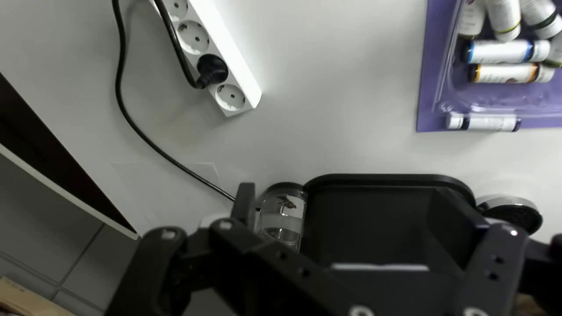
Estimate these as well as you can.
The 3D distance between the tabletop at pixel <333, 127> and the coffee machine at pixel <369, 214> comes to 139 mm.
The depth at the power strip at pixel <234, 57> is 400 mm.
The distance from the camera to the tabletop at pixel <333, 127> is 464 mm.
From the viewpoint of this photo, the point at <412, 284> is 90 mm away.
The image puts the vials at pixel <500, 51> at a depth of 333 mm.
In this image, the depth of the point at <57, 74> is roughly 488 mm.
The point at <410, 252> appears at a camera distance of 427 mm.
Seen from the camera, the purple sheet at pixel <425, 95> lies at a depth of 406 mm.
